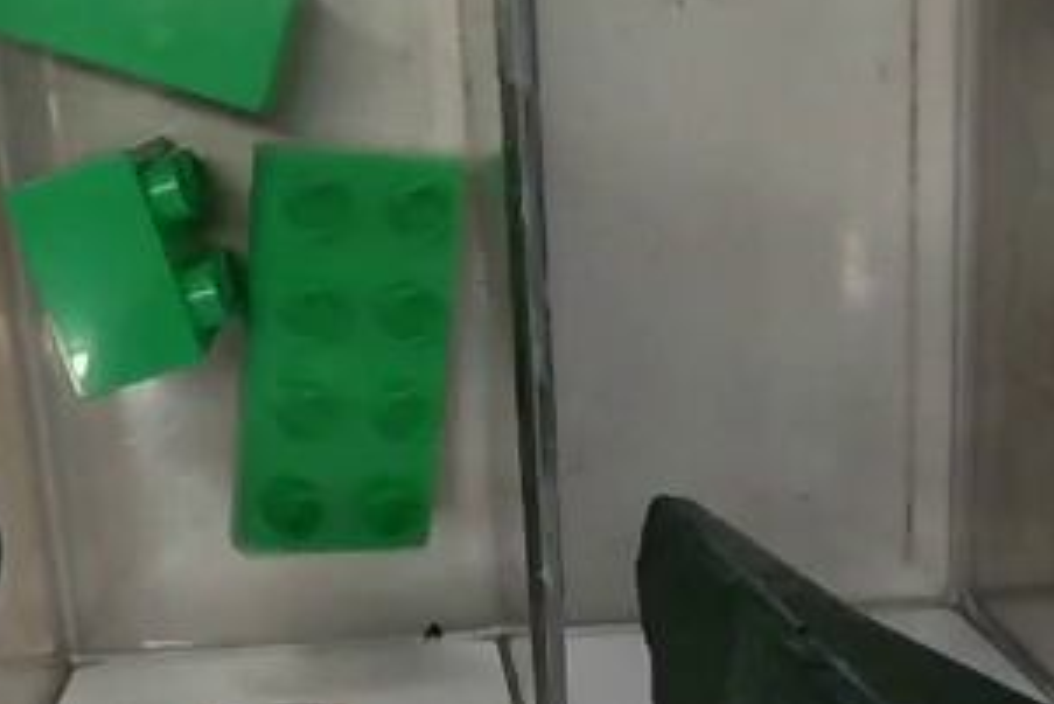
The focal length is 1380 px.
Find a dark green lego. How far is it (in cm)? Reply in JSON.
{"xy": [351, 250], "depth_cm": 20.8}
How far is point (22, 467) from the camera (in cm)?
23.0
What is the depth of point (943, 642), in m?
0.229
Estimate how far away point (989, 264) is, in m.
0.222
